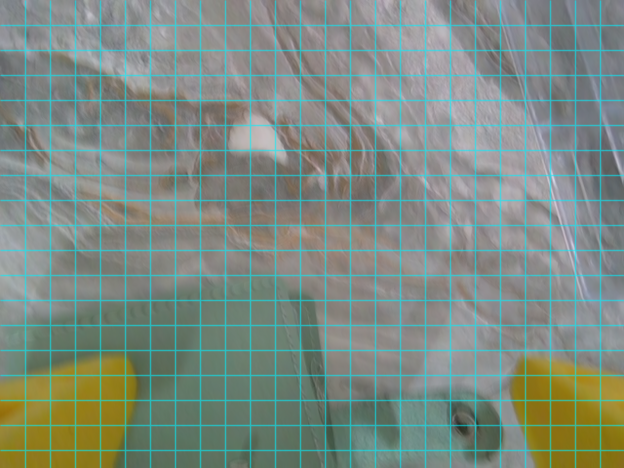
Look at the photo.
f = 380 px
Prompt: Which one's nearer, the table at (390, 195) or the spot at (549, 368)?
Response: The spot at (549, 368)

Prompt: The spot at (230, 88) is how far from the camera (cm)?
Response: 13.8 cm

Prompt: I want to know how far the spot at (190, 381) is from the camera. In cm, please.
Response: 9.6 cm

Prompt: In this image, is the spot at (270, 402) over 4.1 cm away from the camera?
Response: Yes

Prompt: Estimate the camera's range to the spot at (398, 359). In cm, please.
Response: 14.7 cm

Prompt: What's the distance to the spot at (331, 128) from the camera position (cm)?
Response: 15.4 cm

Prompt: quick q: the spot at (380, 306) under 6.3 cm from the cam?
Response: No

